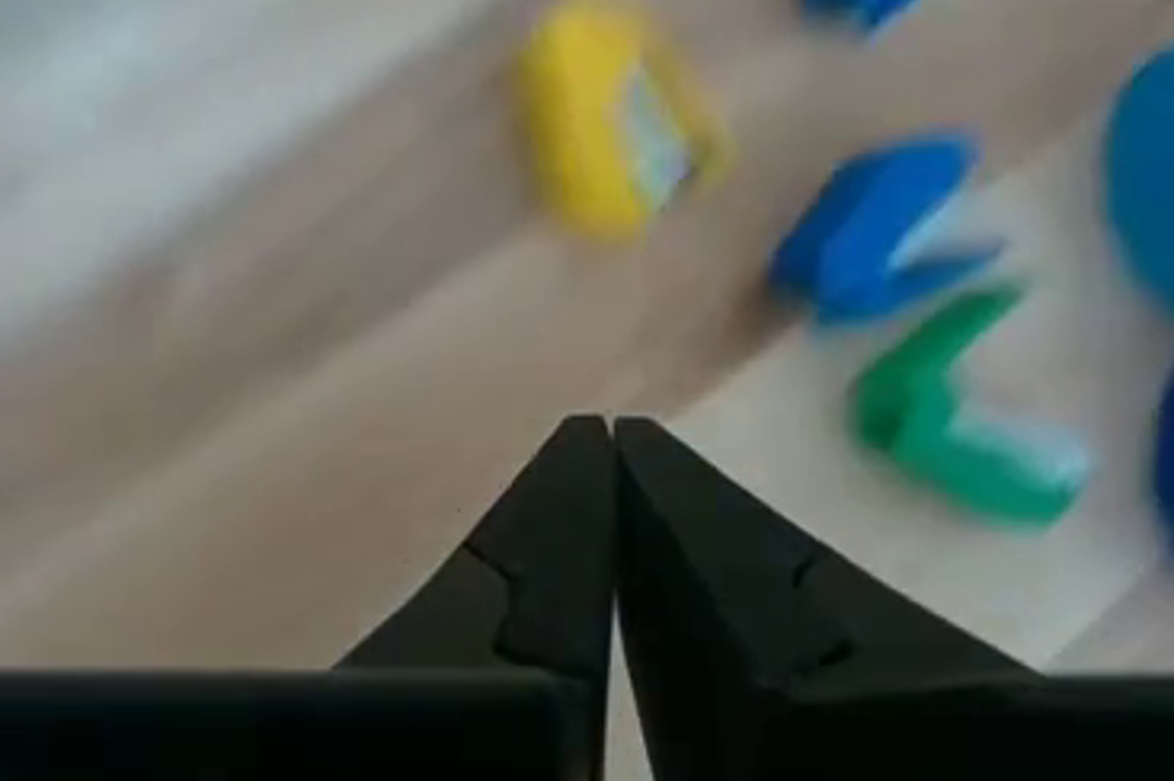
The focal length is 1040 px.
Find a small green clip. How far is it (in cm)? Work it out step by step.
Position in the image: (1006, 462)
Endpoints: (924, 325), (998, 516)
Span in the image = √((998 − 924)² + (516 − 325)²) = 205 px
Actual span ≈ 3.7 cm
Distance = focal length × actual span / span in the image = 1040 × 3.7 / 205 = 18.8 cm
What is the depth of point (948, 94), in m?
0.208
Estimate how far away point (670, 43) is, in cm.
19.2
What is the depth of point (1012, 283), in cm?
21.0
